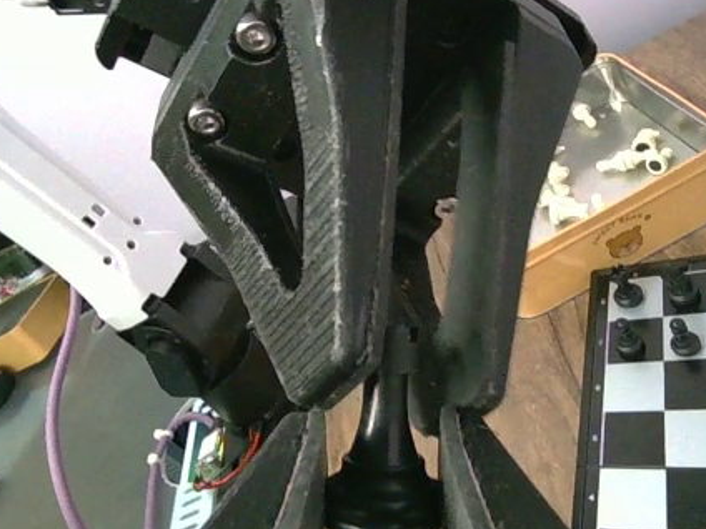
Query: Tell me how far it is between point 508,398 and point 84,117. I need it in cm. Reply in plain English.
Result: Roughly 53.9 centimetres in a straight line.
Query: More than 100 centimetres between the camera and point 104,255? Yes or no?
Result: No
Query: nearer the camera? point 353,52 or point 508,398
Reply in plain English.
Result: Point 353,52.
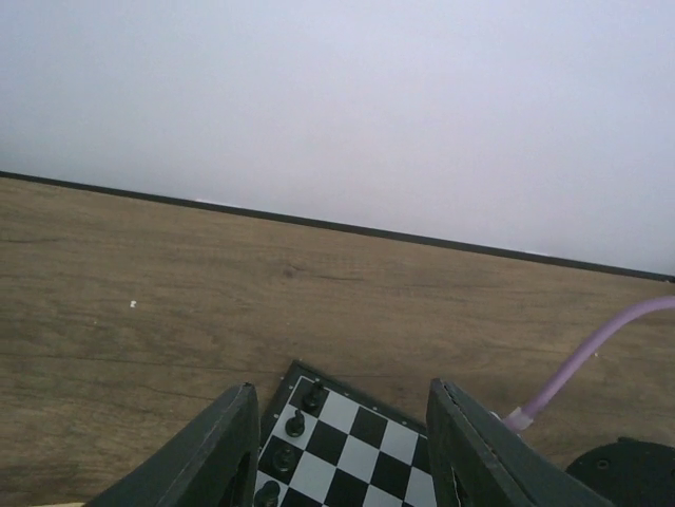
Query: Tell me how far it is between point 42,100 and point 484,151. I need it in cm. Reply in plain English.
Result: Roughly 54.9 centimetres in a straight line.
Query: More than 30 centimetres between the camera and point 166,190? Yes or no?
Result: Yes
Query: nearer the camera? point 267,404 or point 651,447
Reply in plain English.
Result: Point 651,447.
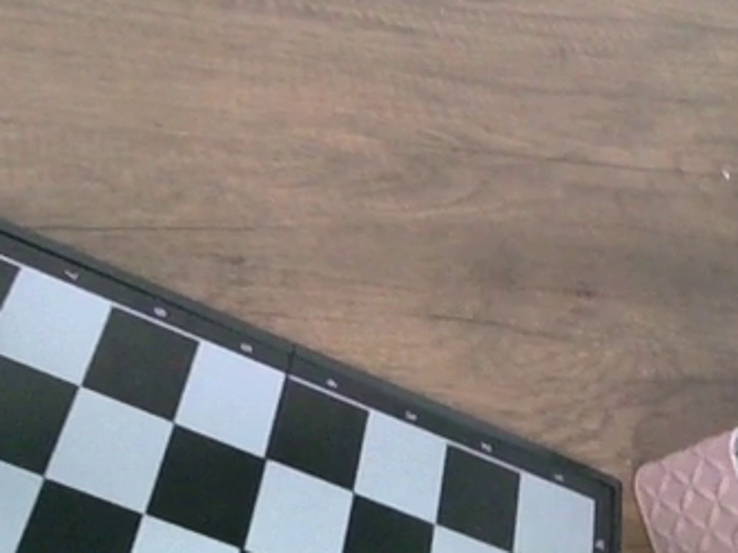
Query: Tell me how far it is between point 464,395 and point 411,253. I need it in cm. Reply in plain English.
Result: Roughly 6.5 centimetres in a straight line.
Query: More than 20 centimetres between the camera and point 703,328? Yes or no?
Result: Yes
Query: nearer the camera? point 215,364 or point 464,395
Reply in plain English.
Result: Point 215,364.
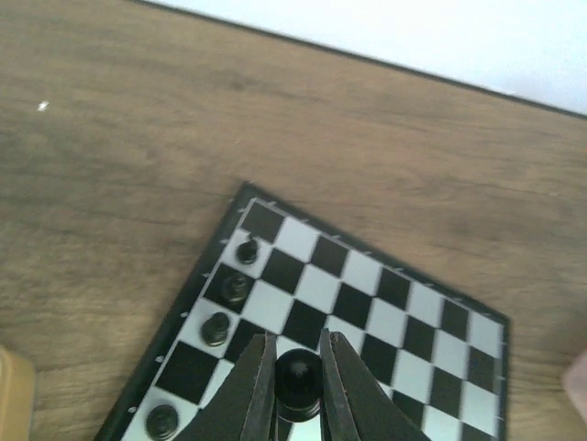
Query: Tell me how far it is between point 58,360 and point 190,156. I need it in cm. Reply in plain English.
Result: Roughly 18.7 centimetres in a straight line.
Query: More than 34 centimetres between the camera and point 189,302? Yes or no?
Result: No
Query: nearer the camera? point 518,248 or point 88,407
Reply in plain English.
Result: Point 88,407.
